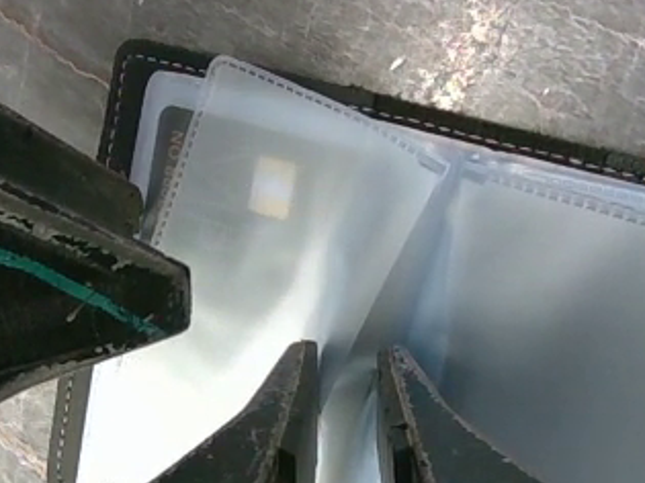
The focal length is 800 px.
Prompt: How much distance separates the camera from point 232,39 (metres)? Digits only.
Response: 0.161

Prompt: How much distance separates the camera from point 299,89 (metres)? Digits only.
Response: 0.153

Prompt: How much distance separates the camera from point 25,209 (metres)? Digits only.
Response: 0.115

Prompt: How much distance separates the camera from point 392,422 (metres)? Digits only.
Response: 0.105

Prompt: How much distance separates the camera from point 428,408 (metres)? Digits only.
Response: 0.109

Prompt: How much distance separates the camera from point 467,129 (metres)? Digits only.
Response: 0.143

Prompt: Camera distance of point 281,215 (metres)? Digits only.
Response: 0.151

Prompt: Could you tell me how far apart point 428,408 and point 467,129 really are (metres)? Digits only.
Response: 0.056

